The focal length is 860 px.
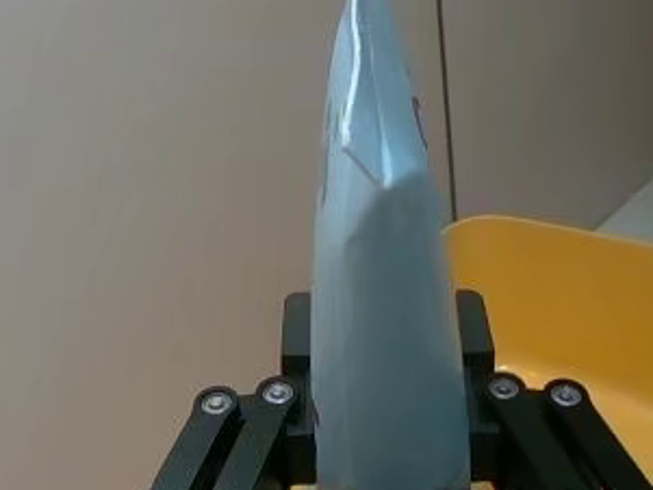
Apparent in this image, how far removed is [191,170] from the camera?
423 millimetres

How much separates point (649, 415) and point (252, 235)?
0.961ft

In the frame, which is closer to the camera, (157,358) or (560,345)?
(157,358)

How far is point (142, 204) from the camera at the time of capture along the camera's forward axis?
0.406m

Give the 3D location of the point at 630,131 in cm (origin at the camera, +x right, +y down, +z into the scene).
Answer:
(30.2, -11.3, 83.0)

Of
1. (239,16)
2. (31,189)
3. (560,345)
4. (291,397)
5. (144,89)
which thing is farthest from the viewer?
(560,345)

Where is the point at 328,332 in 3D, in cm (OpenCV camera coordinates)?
(0.0, 1.4, 14.5)

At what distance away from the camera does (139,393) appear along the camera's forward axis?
0.432m

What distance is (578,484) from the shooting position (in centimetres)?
15.1

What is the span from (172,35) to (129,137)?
5.2 cm

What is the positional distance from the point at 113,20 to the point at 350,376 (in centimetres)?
27.3

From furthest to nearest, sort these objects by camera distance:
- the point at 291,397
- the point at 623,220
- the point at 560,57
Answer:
the point at 623,220 > the point at 560,57 > the point at 291,397

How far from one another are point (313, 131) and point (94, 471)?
8.27 inches

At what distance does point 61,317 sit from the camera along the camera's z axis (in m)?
0.388

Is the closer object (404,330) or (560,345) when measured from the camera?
(404,330)

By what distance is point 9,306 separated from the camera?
0.367 meters

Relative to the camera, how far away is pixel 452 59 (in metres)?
0.572

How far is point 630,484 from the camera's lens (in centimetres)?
15.2

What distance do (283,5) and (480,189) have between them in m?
0.252

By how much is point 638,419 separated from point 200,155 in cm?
33.8

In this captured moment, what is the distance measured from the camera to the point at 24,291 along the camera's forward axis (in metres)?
0.370

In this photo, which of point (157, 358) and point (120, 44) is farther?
point (157, 358)

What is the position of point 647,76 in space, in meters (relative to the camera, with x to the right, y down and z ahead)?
(0.323, -0.169, 0.835)
